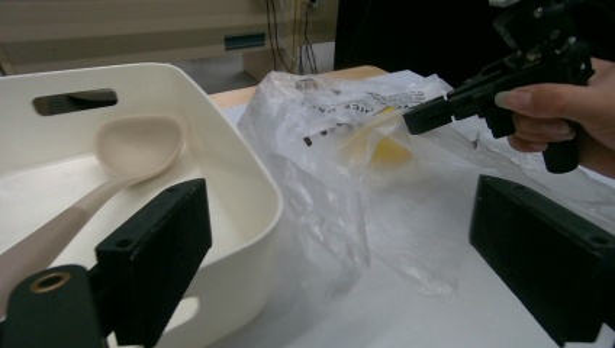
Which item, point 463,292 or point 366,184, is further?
point 366,184

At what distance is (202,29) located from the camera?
4.514 ft

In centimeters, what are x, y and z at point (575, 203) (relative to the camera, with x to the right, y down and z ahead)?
(30.0, 3.3, 35.1)

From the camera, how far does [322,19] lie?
1.69 meters

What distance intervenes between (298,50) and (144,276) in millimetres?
1786

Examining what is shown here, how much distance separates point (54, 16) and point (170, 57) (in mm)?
397

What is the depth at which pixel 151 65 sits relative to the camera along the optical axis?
329 millimetres

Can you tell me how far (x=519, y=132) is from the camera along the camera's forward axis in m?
0.27

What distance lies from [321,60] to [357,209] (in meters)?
1.67

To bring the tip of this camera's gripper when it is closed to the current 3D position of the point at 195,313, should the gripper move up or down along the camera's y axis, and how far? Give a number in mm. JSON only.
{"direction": "down", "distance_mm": 67}

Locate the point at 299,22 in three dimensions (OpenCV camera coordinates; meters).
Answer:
(-0.044, -0.787, 1.625)

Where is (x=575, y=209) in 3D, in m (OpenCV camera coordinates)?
(0.293, 0.039, 0.342)

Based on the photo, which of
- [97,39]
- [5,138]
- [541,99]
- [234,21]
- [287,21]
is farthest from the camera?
[287,21]

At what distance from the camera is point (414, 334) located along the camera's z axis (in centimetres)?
22.3

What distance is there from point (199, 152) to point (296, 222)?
0.13m

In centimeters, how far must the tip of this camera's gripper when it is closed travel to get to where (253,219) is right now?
13.9

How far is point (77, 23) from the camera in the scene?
112.2 cm

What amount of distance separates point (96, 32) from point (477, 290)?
1.44 m

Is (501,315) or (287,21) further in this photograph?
(287,21)

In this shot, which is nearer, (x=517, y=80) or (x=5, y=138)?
(x=517, y=80)

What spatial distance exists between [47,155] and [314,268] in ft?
0.97

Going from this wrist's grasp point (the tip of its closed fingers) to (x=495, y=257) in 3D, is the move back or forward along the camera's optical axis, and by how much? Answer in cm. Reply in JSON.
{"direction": "back", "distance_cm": 2.5}

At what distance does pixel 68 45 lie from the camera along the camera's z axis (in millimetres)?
1139

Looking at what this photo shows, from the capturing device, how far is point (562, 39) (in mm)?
239

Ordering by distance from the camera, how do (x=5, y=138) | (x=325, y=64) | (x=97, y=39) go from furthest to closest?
(x=325, y=64)
(x=97, y=39)
(x=5, y=138)

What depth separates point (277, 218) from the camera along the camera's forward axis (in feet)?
0.56

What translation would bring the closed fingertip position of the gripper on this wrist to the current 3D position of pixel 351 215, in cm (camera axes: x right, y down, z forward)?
(3.3, 3.3, 19.6)
